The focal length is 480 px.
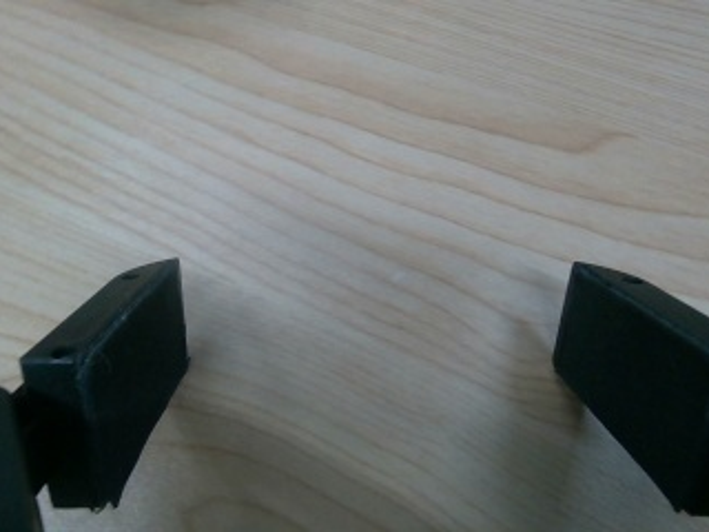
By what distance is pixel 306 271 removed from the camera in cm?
11.2

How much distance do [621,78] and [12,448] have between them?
0.169 metres

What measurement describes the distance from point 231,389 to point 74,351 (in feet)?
0.147

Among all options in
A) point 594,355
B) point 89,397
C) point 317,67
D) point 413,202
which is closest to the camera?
point 89,397

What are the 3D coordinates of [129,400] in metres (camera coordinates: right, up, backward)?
(-0.033, -0.020, -0.068)

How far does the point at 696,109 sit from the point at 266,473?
0.494ft

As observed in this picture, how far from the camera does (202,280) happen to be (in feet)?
0.361

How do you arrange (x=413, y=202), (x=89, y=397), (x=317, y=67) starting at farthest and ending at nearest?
(x=317, y=67) > (x=413, y=202) > (x=89, y=397)

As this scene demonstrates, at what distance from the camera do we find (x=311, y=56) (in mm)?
147

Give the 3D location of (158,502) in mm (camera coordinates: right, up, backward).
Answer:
(-37, -45, -88)

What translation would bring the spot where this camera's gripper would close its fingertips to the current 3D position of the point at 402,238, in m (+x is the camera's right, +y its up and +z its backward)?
(0.010, 0.013, -0.005)

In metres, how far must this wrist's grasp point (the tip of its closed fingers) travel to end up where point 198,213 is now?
0.045

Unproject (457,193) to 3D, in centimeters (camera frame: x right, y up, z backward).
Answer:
(2.6, 1.8, -12.5)

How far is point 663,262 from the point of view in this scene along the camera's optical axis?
0.118m

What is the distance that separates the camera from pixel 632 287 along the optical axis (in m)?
0.080

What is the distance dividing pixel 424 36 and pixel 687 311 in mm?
116

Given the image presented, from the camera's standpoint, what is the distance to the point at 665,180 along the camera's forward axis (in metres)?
0.130

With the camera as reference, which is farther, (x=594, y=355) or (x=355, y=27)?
(x=355, y=27)

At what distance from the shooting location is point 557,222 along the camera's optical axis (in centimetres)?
12.2

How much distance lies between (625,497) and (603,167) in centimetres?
8.0

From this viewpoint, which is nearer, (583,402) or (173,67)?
(583,402)

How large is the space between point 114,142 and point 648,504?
148 millimetres

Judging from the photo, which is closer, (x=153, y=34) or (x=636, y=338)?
(x=636, y=338)

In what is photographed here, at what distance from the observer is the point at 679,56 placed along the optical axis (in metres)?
0.153

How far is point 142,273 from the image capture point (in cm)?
8.0

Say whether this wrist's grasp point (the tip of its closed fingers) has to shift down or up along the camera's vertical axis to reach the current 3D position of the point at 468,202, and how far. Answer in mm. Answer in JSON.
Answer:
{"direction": "up", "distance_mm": 22}

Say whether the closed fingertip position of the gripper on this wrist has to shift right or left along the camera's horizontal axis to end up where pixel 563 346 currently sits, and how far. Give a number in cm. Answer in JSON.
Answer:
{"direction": "right", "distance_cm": 4.2}
